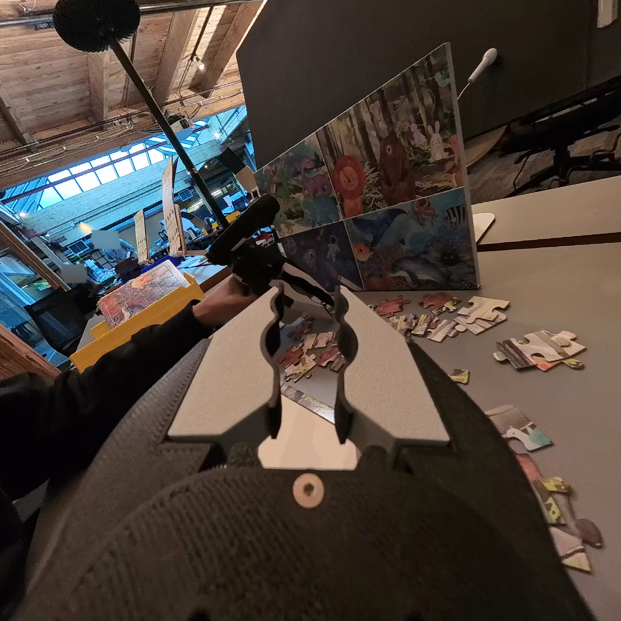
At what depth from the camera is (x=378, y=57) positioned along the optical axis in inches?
11.30

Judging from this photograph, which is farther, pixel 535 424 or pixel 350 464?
pixel 350 464

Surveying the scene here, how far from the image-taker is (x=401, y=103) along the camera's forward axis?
24.3cm

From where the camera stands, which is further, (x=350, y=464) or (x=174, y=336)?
(x=174, y=336)

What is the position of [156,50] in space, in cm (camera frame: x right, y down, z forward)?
(-244.6, -411.6, 412.6)

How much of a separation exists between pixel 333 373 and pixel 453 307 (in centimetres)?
14.7

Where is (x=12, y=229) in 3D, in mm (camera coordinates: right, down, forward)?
(-5360, -1465, 4691)

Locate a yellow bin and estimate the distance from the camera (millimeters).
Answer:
[134, 322], 551 millimeters

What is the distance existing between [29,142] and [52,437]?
6126 millimetres

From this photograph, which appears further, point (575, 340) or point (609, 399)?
point (575, 340)

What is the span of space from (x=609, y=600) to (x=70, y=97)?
6.495m

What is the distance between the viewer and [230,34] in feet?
15.010

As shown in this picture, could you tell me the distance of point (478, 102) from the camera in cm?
23.8

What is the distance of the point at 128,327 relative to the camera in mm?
547

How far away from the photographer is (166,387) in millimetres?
76

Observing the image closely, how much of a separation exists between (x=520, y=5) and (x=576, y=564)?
363 millimetres

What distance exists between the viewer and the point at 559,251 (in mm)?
277

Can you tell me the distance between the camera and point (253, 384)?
0.076 metres
